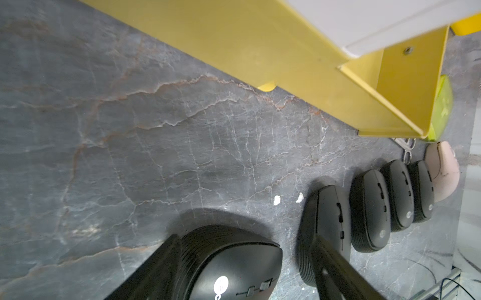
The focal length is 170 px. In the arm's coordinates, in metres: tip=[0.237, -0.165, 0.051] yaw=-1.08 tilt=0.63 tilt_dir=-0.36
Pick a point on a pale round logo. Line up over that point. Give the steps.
Pale round logo: pixel (221, 285)
Going straight down, the gripper lands at: (219, 213)
Offset right in the picture ~ -0.011 m
Offset up in the picture ~ -0.027 m
Picture right, in the arm's axes = (cos(yaw), sin(yaw)) = (cos(-1.08), sin(-1.08)) = (0.471, -0.882)
Picture up, in the arm's axes = (-sin(yaw), cos(yaw)) = (0.882, 0.471)
Move = offset right * picture right + offset up * picture up = -0.011 * (0.471, -0.882) + (-0.027) * (0.882, 0.471) = (-0.029, -0.003) m
New position = tip + move = (0.237, -0.165) + (-0.029, -0.003) = (0.208, -0.168) m
Distance to move = sqrt((-0.029)**2 + (-0.003)**2) = 0.029 m
Lined up to begin with (within 0.02 m)? 0.029 >= 0.02, so no
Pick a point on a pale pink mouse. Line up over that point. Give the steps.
Pale pink mouse: pixel (443, 171)
Going straight down, the gripper lands at: (219, 213)
Offset right in the picture ~ 0.385 m
Offset up in the picture ~ -0.003 m
Picture right, in the arm's axes = (cos(yaw), sin(yaw)) = (cos(-1.08), sin(-1.08)) = (0.471, -0.882)
Picture up, in the arm's axes = (-sin(yaw), cos(yaw)) = (0.882, 0.471)
Move = offset right * picture right + offset up * picture up = 0.385 * (0.471, -0.882) + (-0.003) * (0.882, 0.471) = (0.179, -0.341) m
New position = tip + move = (0.237, -0.165) + (0.179, -0.341) = (0.416, -0.506) m
Distance to move = sqrt(0.179**2 + (-0.341)**2) = 0.385 m
Lined up to begin with (within 0.02 m)? 0.385 >= 0.02, so no
